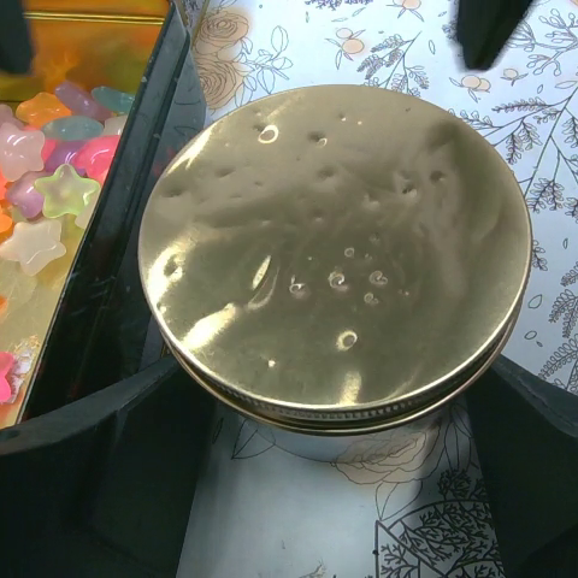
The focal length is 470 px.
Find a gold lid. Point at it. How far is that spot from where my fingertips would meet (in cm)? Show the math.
Where the fingertips would meet: pixel (340, 350), depth ≈ 14.9 cm
Gold lid: pixel (336, 235), depth ≈ 9.5 cm
Ahead = object depth - fingertip depth = 9.5 - 14.9 = -5.4 cm
Right of the fingertips ≈ 0.0 cm
Down from the fingertips ≈ -3.0 cm
Distance = √(ahead² + right² + down²) = √((-5.4)² + 0.0² + (-3.0)²) = 6.2 cm
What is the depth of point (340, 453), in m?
0.127
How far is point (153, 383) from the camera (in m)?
0.104
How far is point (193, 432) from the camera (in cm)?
12.6
